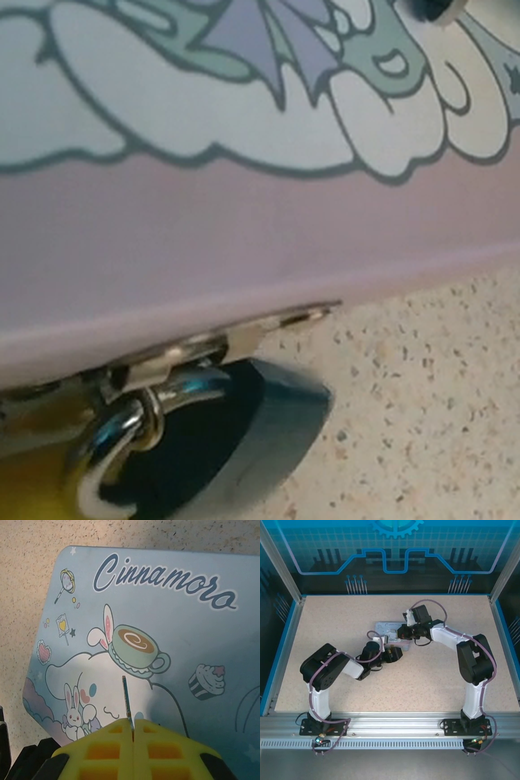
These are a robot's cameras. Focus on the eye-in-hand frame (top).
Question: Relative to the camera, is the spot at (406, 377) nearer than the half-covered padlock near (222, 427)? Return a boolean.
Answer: false

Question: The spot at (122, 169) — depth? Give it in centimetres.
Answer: The depth is 4.4 cm.

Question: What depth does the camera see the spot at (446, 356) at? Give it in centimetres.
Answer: Estimated at 18.6 cm.

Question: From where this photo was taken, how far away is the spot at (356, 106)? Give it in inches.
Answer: 2.4 in.

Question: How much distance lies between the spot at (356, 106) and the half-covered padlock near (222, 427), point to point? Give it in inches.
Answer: Estimated: 2.0 in.

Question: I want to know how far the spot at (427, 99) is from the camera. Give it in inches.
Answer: It's about 2.7 in away.

